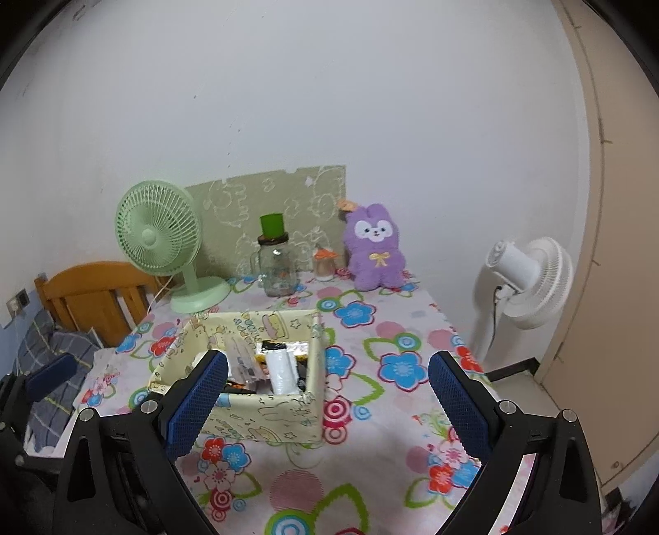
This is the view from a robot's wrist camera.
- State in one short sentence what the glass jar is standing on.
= The glass jar is standing on the table with the floral cloth.
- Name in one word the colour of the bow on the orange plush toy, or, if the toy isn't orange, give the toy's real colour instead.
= Purple
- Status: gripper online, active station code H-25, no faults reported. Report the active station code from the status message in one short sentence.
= The active station code is H-25.
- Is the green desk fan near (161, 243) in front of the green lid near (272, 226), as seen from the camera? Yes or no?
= yes
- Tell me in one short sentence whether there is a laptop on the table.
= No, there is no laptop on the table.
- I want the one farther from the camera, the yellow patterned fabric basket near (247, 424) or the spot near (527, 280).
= spot near (527, 280)
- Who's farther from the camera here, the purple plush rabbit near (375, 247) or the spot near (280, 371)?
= purple plush rabbit
